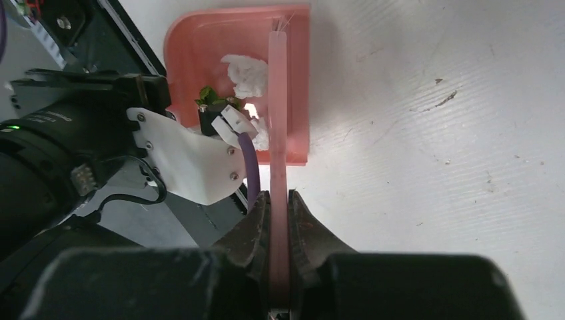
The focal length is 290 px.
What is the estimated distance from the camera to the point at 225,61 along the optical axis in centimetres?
26.9

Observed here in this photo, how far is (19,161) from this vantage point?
0.445ft

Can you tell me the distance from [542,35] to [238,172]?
0.216 m

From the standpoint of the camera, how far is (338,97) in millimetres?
254

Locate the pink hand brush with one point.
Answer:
(277, 101)

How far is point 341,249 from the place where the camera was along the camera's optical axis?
7.7 centimetres

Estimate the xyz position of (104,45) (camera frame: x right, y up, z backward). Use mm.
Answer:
(-208, 136, -337)

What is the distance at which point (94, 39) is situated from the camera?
0.339 metres

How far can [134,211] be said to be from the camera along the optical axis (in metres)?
0.495

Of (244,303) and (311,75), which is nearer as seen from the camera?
(244,303)

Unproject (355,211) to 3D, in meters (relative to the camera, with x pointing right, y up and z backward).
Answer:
(0.080, -0.054, -0.307)

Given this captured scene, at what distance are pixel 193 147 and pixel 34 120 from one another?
8.4 centimetres

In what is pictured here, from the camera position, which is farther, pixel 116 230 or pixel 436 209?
pixel 116 230

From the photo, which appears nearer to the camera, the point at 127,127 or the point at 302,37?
the point at 127,127

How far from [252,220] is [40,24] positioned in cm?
43.6

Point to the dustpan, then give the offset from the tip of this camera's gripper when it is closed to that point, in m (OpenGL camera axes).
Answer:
[199, 54], offset (-0.076, 0.119, -0.123)

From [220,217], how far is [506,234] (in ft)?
1.078

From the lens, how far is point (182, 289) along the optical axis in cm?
3.1

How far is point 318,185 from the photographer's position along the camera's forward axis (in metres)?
0.310
